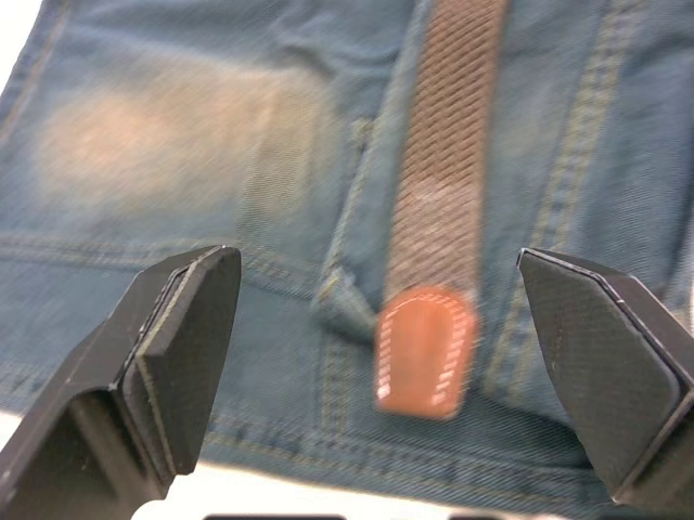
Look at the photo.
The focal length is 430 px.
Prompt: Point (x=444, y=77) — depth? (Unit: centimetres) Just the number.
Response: 15.9

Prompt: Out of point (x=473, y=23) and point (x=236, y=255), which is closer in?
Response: point (x=236, y=255)

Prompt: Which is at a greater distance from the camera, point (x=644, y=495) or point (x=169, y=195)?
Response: point (x=169, y=195)

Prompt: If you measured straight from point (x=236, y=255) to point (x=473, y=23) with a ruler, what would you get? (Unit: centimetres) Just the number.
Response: 13.6

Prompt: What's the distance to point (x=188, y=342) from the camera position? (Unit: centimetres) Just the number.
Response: 6.5

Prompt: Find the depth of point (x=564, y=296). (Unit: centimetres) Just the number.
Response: 7.9

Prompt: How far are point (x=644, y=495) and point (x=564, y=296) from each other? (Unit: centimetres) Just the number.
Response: 3.3

